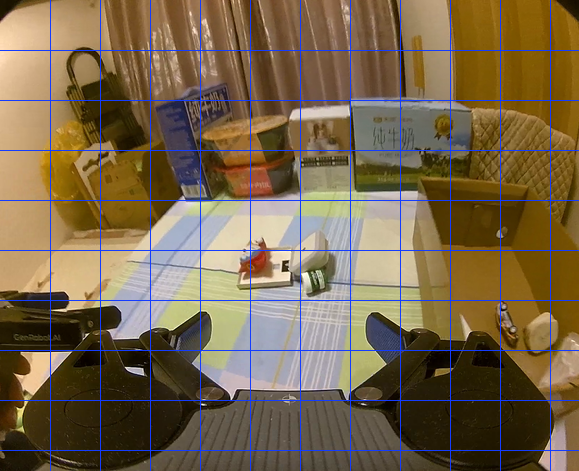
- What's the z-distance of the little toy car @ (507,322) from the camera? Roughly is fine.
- around 10 inches
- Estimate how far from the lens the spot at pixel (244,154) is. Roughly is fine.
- around 22 inches
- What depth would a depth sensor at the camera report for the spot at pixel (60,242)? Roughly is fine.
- around 50 inches
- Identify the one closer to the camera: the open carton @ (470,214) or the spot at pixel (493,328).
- the spot at pixel (493,328)
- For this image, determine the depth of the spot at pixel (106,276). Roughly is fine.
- around 38 inches
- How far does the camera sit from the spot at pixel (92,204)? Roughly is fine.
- around 47 inches
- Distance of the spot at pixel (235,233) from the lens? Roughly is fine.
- around 22 inches
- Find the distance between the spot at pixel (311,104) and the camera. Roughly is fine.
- around 55 inches
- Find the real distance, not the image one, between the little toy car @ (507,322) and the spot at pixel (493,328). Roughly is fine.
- around 1 inch
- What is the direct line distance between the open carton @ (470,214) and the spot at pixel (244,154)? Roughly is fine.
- around 18 inches
